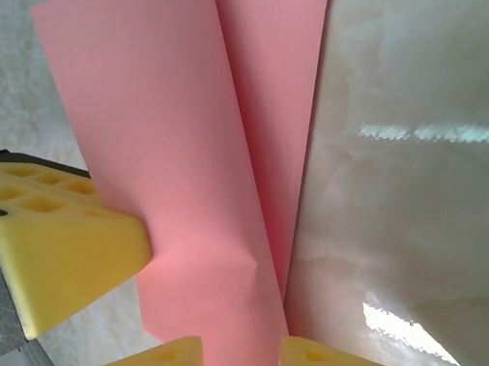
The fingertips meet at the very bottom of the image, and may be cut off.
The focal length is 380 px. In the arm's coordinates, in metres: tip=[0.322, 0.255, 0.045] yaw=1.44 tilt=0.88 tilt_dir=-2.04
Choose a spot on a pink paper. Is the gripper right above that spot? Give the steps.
Pink paper: pixel (133, 42)
Going straight down, the gripper lands at: (327, 312)
Gap right in the picture ≈ -0.037 m
Gap up in the picture ≈ 0.078 m
Picture right, in the arm's axes = (cos(yaw), sin(yaw)) = (cos(1.44), sin(1.44)) = (0.130, 0.991)
Picture up, in the arm's axes = (-sin(yaw), cos(yaw)) = (-0.991, 0.130)
Move = gap right · picture right + gap up · picture up = -0.037 · (0.130, 0.991) + 0.078 · (-0.991, 0.130) = (-0.082, -0.027) m
New position = tip + move = (0.322, 0.255) + (-0.082, -0.027) = (0.240, 0.228) m
Distance to move = √((-0.082)² + (-0.027)²) = 0.086 m
Lined up (within 0.02 m)? 0.086 ≥ 0.02, so no
